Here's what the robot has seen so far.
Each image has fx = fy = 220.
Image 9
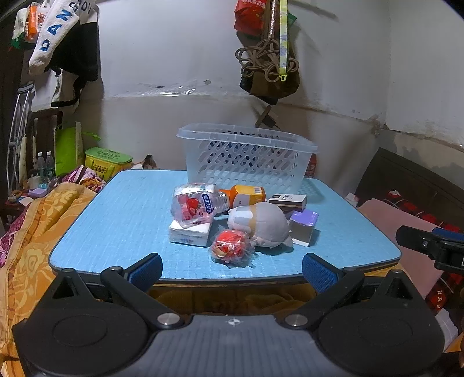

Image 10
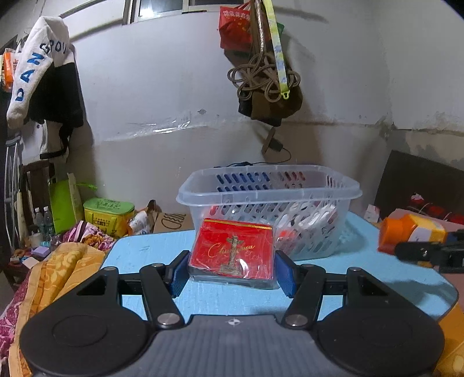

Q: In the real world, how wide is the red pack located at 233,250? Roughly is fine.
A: 51 mm
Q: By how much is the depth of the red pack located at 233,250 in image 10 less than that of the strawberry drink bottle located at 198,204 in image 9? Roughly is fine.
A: 149 mm
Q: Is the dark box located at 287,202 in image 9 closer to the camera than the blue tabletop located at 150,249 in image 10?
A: yes
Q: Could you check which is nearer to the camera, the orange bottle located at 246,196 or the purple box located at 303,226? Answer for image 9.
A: the purple box
